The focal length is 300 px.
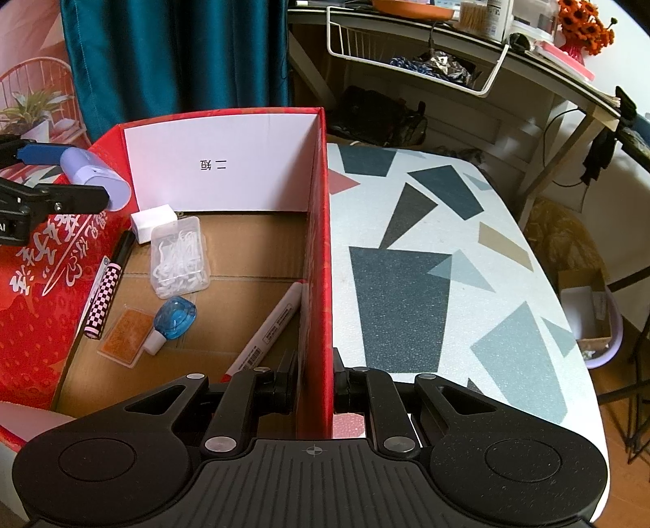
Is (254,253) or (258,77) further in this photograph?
(258,77)

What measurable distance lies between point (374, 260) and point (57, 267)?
0.304m

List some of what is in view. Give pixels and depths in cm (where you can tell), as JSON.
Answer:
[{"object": "orange card", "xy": [125, 334], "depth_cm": 21.9}, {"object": "white adapter", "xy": [153, 217], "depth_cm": 29.0}, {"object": "red box", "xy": [317, 260]}, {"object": "patterned desk", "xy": [447, 264], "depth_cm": 32.2}, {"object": "white marker", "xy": [269, 325], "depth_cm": 23.6}, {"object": "checkered pen", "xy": [105, 286], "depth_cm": 23.9}]

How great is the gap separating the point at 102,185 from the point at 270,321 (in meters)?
0.165

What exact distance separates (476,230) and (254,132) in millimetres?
301

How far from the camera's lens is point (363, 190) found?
1.339ft

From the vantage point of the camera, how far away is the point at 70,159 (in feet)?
0.536

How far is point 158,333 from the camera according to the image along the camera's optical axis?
0.217 metres

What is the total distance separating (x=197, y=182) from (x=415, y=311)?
0.264 m

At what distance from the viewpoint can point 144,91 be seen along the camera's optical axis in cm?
41.3

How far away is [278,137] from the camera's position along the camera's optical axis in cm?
28.5

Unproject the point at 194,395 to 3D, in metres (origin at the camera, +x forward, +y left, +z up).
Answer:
(0.071, 0.035, -0.035)

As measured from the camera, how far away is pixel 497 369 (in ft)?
0.772

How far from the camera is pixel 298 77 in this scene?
790mm

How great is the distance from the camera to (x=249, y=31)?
46.3 centimetres

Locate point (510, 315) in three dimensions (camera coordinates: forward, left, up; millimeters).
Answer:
(281, -200, -52)

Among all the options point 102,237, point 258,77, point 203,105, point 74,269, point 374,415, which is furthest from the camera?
point 258,77

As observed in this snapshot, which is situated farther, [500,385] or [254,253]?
[254,253]
